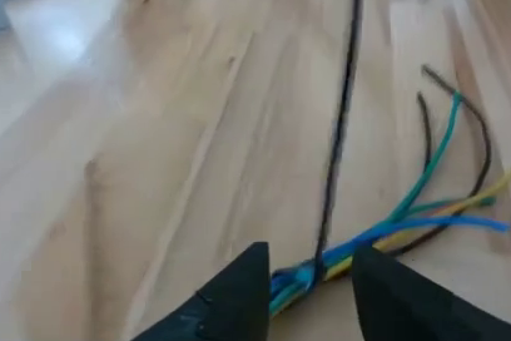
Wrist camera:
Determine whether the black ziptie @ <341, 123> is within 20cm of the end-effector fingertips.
Yep

